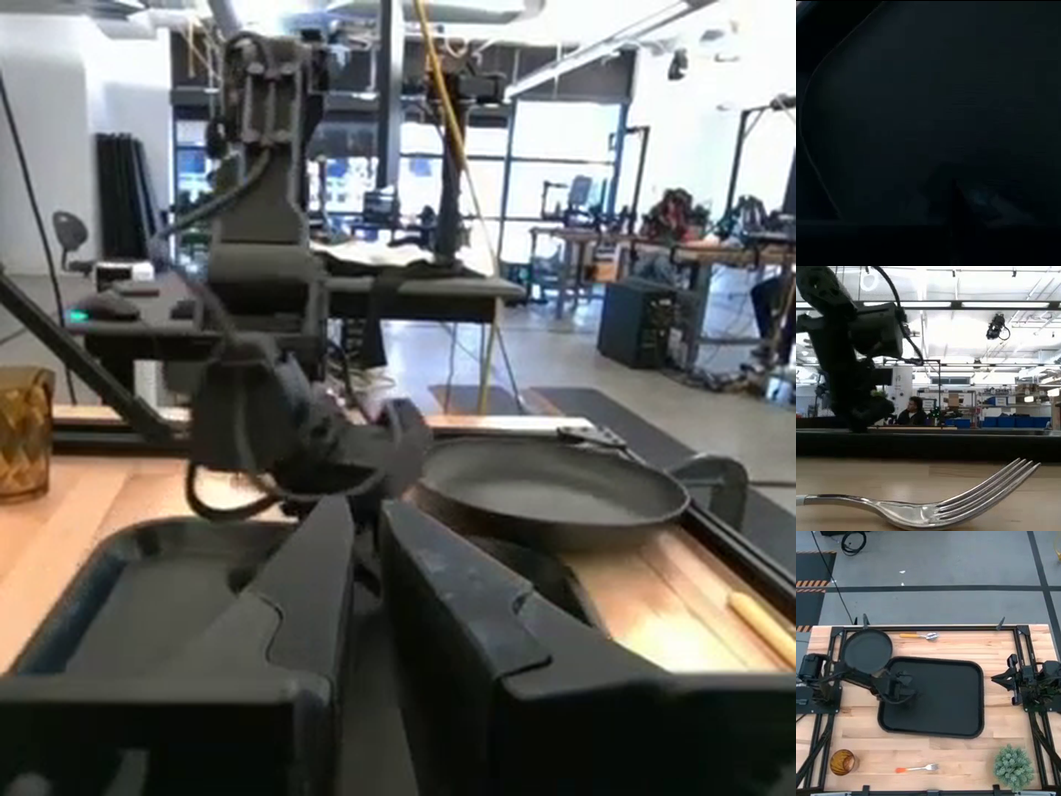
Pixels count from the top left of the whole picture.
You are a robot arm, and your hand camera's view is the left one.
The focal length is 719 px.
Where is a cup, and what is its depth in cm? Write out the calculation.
Pixel: (10, 432)
Edges: (3, 366), (3, 502)
Apparent size = 502 - 366 = 136 px
Actual size ≈ 12.9 cm
Depth = focal length * actual size / apparent size = 719 * 12.9 / 136 = 68.2 cm
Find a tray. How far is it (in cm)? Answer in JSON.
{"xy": [133, 587], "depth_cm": 53.0}
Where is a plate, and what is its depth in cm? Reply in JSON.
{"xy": [542, 491], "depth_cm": 72.5}
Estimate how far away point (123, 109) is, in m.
5.173
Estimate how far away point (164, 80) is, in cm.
515.8
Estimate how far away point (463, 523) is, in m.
0.603
